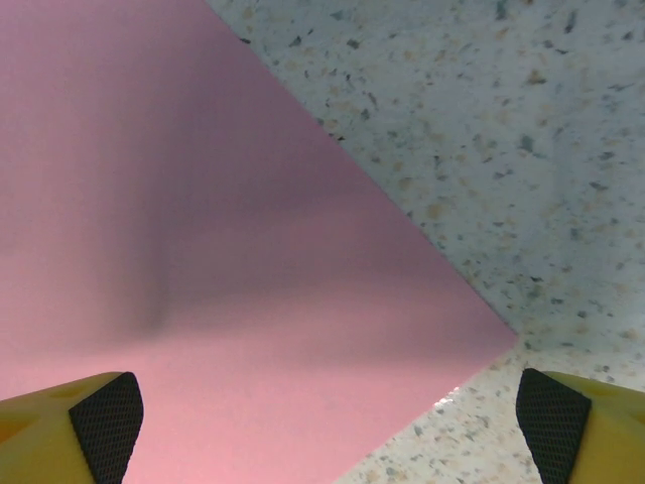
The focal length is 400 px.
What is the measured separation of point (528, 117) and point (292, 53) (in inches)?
2.34

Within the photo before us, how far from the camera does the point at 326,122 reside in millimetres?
98

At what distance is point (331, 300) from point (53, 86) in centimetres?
9.2

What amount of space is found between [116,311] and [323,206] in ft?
0.219

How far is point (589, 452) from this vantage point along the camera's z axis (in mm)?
70

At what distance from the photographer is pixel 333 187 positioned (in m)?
0.101

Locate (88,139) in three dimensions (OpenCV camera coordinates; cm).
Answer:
(-6.2, -2.8, 10.3)

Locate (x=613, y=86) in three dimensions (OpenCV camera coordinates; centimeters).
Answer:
(6.8, -3.8, 9.2)

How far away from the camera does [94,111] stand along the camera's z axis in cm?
10.2

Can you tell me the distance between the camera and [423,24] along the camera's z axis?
92 mm

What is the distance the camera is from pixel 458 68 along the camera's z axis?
9.4cm

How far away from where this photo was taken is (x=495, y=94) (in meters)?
0.094

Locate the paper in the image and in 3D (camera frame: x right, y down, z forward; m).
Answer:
(203,283), at (-0.033, 0.010, 0.109)

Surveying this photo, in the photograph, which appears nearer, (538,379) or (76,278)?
(538,379)

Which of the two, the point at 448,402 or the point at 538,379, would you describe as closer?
the point at 538,379

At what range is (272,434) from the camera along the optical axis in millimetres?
117

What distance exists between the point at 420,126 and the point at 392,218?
0.93 inches
